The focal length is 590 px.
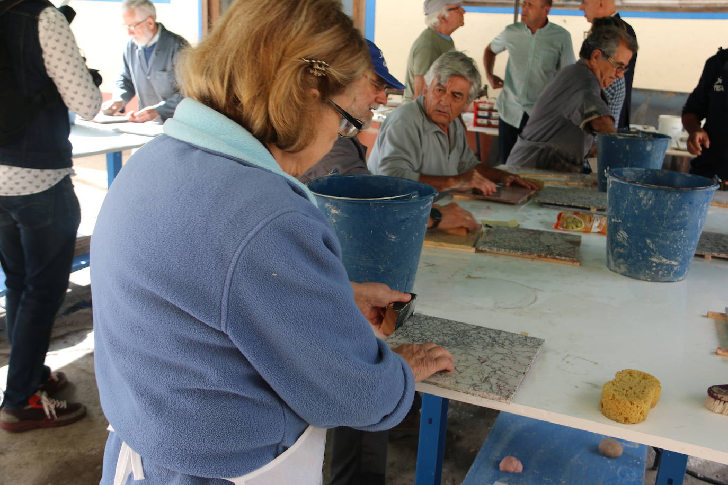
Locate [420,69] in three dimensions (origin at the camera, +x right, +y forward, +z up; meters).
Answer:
(0.45, 4.61, 1.35)

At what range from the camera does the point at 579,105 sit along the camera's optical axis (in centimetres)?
297

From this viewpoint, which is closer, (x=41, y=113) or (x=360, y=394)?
(x=360, y=394)

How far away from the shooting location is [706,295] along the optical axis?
5.29ft

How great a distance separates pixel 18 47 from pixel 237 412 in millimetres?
1753

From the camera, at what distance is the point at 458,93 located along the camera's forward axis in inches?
101

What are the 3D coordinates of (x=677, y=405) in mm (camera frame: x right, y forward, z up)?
(576, 1081, -299)

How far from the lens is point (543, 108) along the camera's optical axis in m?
3.33

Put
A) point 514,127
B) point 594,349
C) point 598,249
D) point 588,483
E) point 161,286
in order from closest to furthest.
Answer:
point 161,286
point 594,349
point 588,483
point 598,249
point 514,127

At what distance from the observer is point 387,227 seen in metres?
1.36

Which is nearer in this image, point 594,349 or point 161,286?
point 161,286

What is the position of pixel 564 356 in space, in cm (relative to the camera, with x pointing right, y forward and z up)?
(43, 125, -24)

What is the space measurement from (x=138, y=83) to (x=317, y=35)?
173 inches

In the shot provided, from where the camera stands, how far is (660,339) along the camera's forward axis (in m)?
1.34

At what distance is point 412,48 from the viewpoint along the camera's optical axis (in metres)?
4.76

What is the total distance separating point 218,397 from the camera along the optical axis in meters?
0.84

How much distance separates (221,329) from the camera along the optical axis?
30.5 inches

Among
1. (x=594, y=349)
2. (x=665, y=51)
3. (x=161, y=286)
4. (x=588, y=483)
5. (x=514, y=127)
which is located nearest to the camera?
(x=161, y=286)

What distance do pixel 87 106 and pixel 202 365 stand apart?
1.78m

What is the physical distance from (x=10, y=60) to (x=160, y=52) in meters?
2.78

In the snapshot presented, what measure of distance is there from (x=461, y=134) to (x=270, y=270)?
2.34 m

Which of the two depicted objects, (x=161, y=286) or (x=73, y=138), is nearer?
(x=161, y=286)

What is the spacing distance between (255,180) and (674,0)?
6.58 metres
